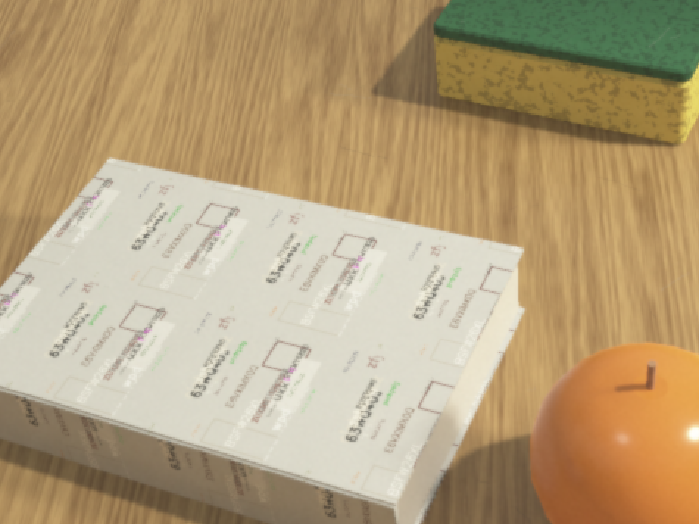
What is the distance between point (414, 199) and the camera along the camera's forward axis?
21.97 inches

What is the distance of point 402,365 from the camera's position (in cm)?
45.0

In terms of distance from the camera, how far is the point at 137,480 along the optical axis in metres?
0.47

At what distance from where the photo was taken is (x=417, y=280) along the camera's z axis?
0.48m

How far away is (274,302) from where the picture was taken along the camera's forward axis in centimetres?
47.8

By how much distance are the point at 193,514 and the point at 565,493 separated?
13.2cm

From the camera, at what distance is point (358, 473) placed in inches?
16.50

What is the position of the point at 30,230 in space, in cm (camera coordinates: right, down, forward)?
(-13.4, -1.3, 56.9)

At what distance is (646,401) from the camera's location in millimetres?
386

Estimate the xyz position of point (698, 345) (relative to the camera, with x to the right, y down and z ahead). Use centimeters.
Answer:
(12.5, 3.0, 48.4)

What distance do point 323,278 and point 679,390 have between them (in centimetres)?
14.5

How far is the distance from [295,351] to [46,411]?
0.09m

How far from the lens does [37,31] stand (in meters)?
0.68
